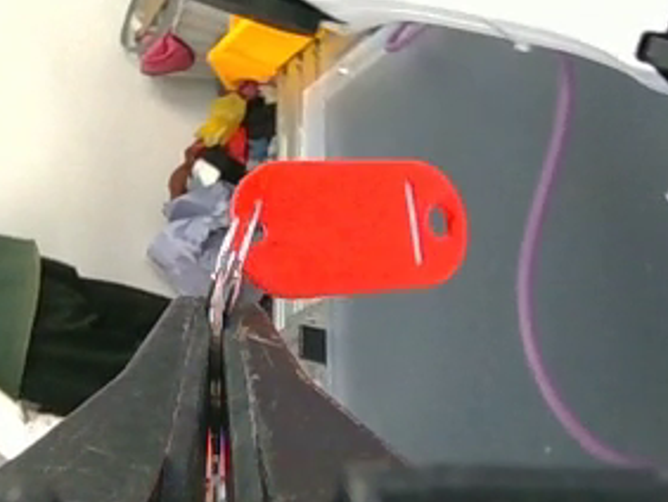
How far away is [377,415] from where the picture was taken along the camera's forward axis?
28.88 inches

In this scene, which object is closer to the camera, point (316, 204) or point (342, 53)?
point (316, 204)

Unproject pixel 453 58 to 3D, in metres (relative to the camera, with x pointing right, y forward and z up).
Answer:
(0.097, 0.769, 0.158)

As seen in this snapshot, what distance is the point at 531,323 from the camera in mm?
628

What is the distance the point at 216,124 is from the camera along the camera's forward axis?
2.56 metres

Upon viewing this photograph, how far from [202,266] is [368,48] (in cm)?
158.7

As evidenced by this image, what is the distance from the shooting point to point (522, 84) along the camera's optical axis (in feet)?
2.27

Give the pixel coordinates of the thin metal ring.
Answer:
(242, 256)

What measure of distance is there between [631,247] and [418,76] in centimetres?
28.9

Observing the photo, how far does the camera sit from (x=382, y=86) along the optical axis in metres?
0.85

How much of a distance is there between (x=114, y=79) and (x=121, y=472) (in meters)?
2.72

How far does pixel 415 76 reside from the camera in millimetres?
808

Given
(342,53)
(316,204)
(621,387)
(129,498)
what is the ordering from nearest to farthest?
(129,498) < (316,204) < (621,387) < (342,53)

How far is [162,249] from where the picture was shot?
2.47 m

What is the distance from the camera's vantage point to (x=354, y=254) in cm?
16.0

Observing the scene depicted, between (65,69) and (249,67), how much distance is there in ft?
5.75

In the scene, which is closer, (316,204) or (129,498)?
(129,498)

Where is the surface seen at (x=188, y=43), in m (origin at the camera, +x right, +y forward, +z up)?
(-0.424, 2.662, 0.603)
